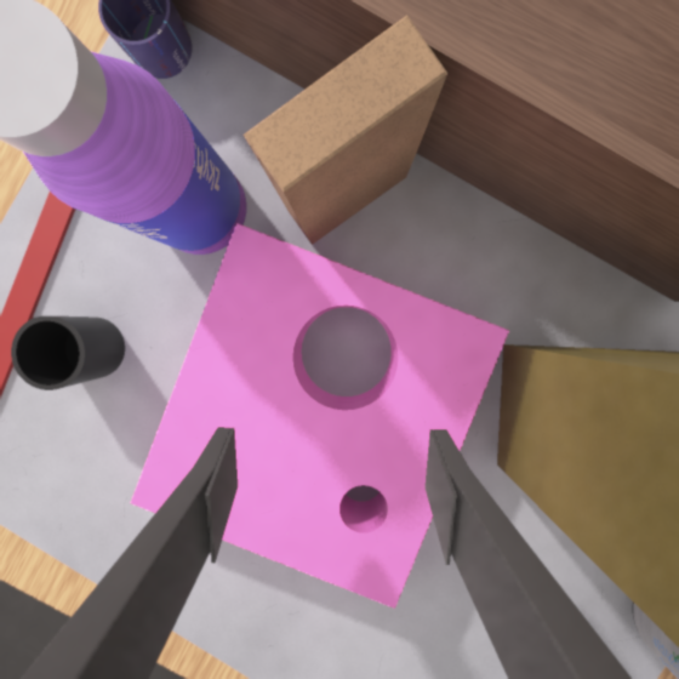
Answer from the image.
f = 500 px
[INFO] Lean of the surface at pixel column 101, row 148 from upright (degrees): 20 deg
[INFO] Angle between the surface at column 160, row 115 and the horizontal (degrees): 70 deg
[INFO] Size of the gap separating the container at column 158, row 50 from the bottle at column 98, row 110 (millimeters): 39 mm
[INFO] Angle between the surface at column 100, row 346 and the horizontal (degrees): 89 deg
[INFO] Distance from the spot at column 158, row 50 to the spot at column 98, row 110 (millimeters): 125 mm
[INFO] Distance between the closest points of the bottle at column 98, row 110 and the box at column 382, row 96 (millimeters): 20 mm
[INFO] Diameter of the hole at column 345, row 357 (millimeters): 44 mm
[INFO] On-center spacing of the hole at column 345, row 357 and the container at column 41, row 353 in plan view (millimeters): 125 mm
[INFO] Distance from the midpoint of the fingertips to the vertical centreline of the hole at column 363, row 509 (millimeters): 37 mm
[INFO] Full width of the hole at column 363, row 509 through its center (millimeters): 21 mm
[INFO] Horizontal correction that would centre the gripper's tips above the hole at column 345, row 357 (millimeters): 29 mm
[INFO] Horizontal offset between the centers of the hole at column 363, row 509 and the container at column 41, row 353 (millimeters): 148 mm
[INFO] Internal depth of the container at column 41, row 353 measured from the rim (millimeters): 36 mm
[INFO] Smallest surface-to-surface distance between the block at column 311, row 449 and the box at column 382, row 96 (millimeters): 7 mm
